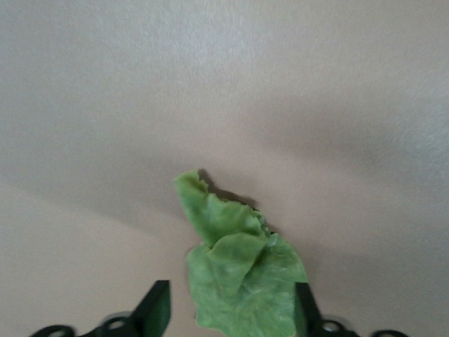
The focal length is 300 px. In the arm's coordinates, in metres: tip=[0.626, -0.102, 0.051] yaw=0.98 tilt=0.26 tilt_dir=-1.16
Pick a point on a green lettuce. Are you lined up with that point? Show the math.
Green lettuce: pixel (244, 270)
Where the gripper would land: (242, 269)
Error right in the picture ≈ 0.001 m
Error up in the picture ≈ -0.002 m
Picture right, in the arm's axes = (cos(yaw), sin(yaw)) = (cos(0.98), sin(0.98)) = (0.557, 0.830)
Picture up, in the arm's axes = (-sin(yaw), cos(yaw)) = (-0.830, 0.557)
Move = error right * picture right + error up * picture up = 0.001 * (0.557, 0.830) + (-0.002) * (-0.830, 0.557) = (0.002, 0.000) m
Goal = tip + move = (0.626, -0.102) + (0.002, 0.000) = (0.628, -0.102) m
Length of the move = sqrt(0.002^2 + 0.000^2) = 0.002 m
Lined up (within 0.02 m)? 0.002 < 0.02, so yes
